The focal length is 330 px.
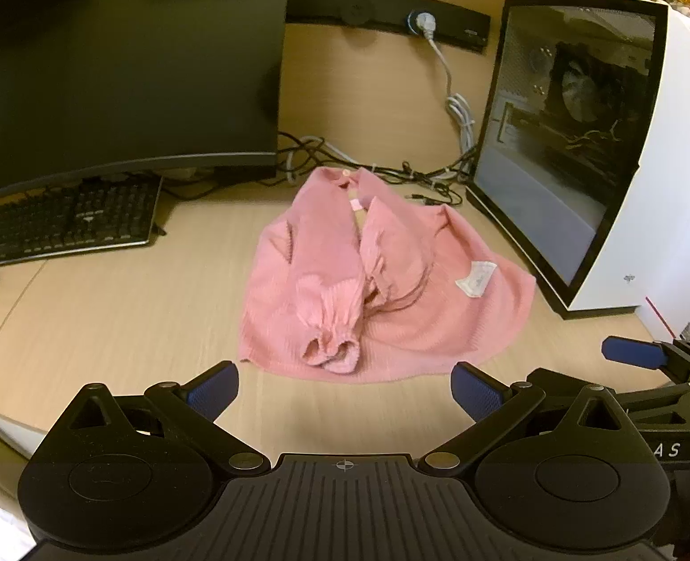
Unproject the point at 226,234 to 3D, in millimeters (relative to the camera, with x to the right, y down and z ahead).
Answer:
(-154, -60, 418)

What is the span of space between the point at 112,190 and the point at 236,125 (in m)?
0.214

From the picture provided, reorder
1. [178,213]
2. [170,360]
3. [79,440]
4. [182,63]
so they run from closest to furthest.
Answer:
[79,440] → [170,360] → [182,63] → [178,213]

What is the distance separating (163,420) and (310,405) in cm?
18.8

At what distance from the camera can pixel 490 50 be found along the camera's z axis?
0.505 meters

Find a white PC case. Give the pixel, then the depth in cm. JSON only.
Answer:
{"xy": [610, 157], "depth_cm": 27.3}

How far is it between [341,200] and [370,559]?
42.3 cm

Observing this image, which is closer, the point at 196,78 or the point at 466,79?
the point at 196,78

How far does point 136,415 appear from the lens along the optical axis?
3.02 inches

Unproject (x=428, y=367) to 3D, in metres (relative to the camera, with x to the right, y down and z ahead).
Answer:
(0.073, 0.076, 0.282)

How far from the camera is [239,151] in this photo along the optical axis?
0.420 meters

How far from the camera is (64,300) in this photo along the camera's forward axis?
0.286m

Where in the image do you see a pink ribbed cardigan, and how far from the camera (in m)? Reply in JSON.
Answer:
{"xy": [387, 282], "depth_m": 0.325}

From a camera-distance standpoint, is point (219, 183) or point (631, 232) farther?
point (219, 183)

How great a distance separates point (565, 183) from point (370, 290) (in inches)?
11.89

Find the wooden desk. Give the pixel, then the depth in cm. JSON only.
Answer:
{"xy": [118, 310], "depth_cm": 29.2}

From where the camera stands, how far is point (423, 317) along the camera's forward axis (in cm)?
32.9

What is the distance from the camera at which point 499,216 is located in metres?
0.526

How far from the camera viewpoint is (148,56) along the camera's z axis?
320mm

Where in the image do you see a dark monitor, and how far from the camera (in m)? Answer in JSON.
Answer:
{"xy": [118, 79], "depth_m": 0.324}

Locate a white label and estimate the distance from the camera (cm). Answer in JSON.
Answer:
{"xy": [476, 278], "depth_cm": 37.2}

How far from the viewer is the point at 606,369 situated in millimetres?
304
